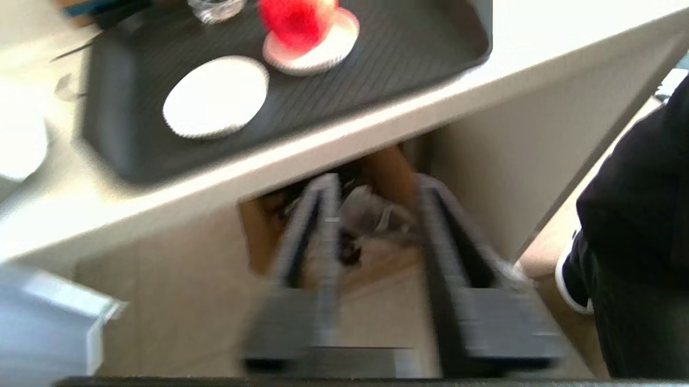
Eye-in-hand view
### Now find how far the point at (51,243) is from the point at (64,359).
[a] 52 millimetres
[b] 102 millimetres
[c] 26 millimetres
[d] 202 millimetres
b

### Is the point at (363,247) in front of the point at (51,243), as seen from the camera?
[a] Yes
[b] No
b

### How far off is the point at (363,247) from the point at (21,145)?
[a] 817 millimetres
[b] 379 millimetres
a

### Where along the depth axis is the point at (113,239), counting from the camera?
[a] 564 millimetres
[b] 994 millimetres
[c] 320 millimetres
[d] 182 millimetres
c

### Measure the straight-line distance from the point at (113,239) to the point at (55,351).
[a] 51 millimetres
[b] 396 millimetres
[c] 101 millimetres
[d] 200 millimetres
c

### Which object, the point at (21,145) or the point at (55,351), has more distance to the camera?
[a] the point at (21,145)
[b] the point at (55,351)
a

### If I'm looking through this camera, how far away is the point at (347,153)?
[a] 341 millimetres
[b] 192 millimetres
a

